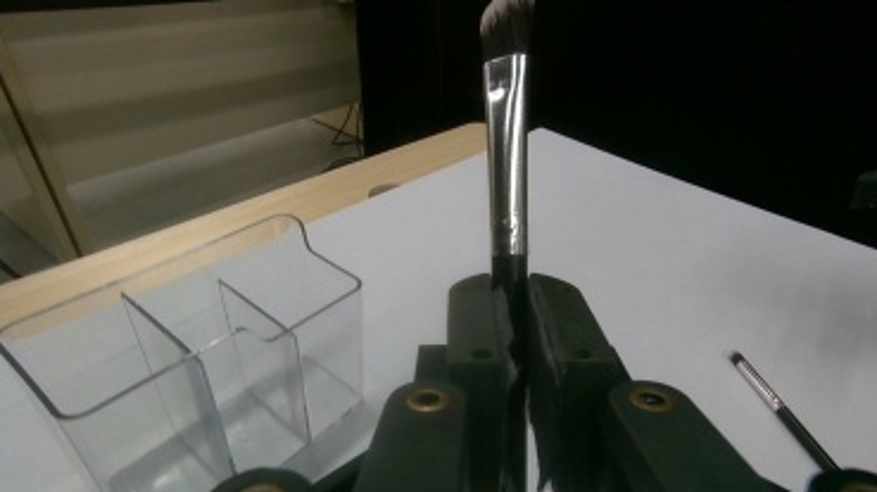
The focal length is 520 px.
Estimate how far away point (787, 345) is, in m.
0.375
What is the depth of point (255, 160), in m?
1.940
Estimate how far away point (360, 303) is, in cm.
25.2
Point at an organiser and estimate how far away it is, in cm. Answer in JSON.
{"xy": [188, 369], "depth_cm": 18.2}
